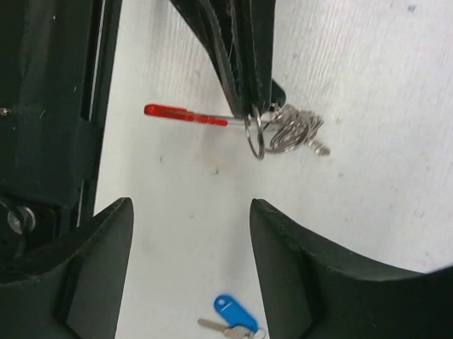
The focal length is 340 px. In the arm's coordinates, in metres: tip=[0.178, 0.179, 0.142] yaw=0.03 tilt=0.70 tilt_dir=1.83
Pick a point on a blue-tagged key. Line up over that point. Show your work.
Blue-tagged key: pixel (227, 306)
Going straight down, the gripper lands at: (223, 155)
Gap right in the image ≈ 0.008 m
Gap up in the image ≈ -0.142 m
Image right, in the arm's axes = (cos(yaw), sin(yaw)) = (cos(0.03), sin(0.03)) = (1.000, 0.030)
Image up, in the arm's axes = (-sin(yaw), cos(yaw)) = (-0.030, 1.000)
Move = gap right × image right + gap up × image up = 0.008 × (1.000, 0.030) + (-0.142) × (-0.030, 1.000) = (0.012, -0.142) m
Goal = tip + move = (0.178, 0.179) + (0.012, -0.142) = (0.190, 0.037) m
Distance to move = √(0.012² + (-0.142)²) = 0.143 m
Lined up already (within 0.02 m)? 0.143 ≥ 0.02, so no
